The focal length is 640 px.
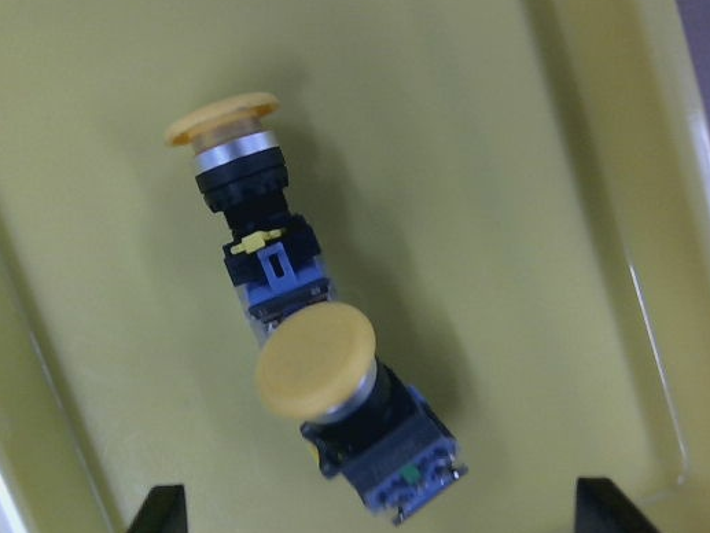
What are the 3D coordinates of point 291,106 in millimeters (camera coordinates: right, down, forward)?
(-23, -57, 227)

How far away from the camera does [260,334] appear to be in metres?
0.199

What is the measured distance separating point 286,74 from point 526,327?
0.129 metres

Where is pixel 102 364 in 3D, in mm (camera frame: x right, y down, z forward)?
(-90, 35, 225)

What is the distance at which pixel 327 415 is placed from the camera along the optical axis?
0.179 m

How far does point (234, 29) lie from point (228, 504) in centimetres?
17.3

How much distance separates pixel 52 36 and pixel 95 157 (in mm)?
43

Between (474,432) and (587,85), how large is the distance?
13.6 centimetres

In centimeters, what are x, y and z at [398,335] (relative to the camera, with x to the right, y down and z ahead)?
(1.6, 2.6, 23.9)

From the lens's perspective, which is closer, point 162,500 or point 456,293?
point 162,500

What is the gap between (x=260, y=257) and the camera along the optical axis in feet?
0.636

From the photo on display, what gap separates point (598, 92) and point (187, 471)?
20.5 cm

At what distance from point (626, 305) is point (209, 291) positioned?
158mm

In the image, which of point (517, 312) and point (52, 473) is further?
point (517, 312)

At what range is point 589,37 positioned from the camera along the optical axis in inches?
9.18

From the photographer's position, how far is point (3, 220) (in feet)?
0.708

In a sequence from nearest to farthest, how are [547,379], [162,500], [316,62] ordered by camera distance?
1. [162,500]
2. [316,62]
3. [547,379]

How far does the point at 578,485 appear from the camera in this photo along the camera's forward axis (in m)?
0.145

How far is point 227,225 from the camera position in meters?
0.227

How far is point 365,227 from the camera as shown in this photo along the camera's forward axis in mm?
234

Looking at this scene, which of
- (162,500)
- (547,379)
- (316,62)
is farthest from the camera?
(547,379)

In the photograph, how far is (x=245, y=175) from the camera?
19.8 centimetres
